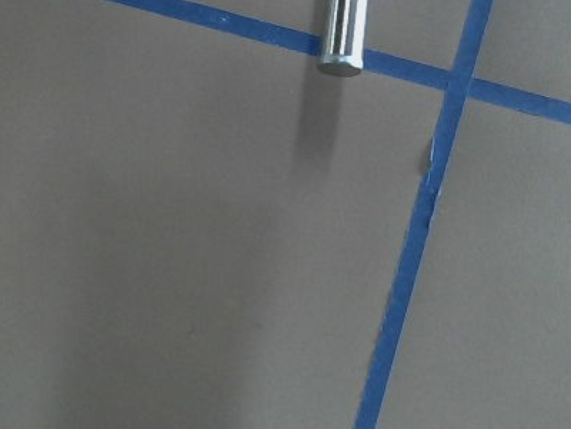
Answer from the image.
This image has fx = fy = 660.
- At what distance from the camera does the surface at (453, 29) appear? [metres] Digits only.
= 0.31
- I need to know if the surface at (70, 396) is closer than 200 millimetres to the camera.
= No
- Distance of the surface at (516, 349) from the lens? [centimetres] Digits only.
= 32
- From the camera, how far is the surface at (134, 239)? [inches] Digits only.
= 13
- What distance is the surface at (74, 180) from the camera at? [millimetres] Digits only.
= 321
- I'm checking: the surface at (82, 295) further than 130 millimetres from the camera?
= Yes
